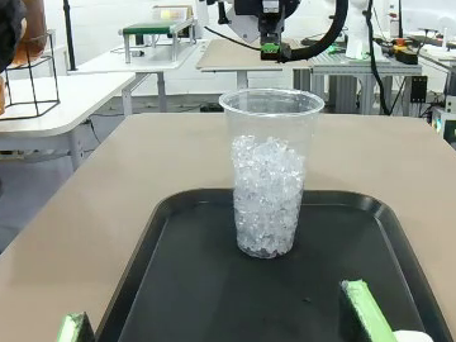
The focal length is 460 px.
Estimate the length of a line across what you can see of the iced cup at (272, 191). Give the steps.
Actual size ≈ 15.7 cm
Opposite edges: (272, 90), (272, 257)
Size in the image = 257 − 90 = 167 px
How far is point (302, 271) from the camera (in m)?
0.411
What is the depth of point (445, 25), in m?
2.146
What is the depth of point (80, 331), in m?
0.124
